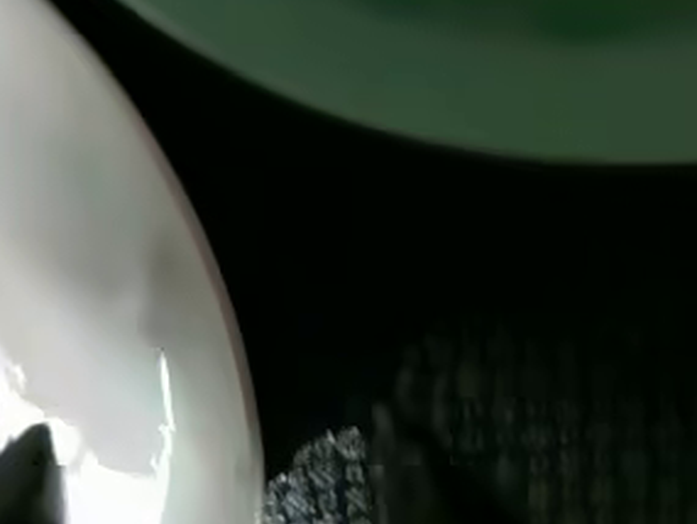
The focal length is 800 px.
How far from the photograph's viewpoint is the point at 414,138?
0.320 feet

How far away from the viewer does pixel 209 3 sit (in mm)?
99

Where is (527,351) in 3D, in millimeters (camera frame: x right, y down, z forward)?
(25, 13, 125)

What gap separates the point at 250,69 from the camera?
0.319 feet

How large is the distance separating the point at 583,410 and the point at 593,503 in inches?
0.58

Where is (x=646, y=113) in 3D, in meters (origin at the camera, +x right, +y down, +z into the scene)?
(0.034, -0.018, 0.099)

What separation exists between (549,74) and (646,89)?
11mm

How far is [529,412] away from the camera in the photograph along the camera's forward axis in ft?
0.42

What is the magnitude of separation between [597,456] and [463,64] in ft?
0.21

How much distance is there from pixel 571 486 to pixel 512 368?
0.067 ft

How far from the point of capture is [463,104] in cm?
10.0

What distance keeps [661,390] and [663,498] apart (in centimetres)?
1.7

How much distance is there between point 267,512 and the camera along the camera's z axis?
0.13m

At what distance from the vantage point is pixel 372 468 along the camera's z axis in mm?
127

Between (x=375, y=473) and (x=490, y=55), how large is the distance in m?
0.07

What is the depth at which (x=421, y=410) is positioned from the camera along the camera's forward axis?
12.6 cm

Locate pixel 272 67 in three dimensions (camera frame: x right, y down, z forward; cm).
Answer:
(-1.0, -2.4, 9.8)

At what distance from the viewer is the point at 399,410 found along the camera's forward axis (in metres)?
0.13
